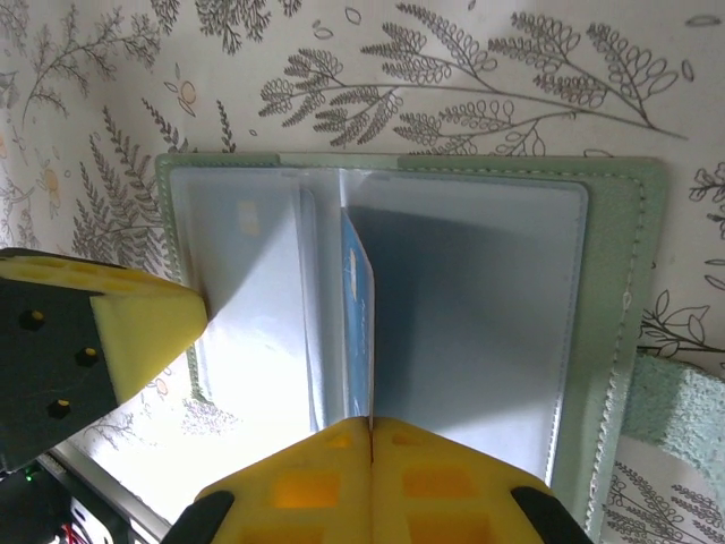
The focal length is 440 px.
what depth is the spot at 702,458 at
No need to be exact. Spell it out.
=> Ten centimetres.
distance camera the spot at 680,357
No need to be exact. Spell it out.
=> Nine centimetres.
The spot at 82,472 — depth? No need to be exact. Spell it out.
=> Thirty-three centimetres.
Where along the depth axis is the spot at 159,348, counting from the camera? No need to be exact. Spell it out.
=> Fourteen centimetres.
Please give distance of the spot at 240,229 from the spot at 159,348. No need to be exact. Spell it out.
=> Five centimetres.
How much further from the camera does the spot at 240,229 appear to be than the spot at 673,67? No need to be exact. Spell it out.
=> Seven centimetres.
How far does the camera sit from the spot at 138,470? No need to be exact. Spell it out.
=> Twenty-seven centimetres.
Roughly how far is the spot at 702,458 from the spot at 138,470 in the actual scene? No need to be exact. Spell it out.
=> Twenty-nine centimetres.
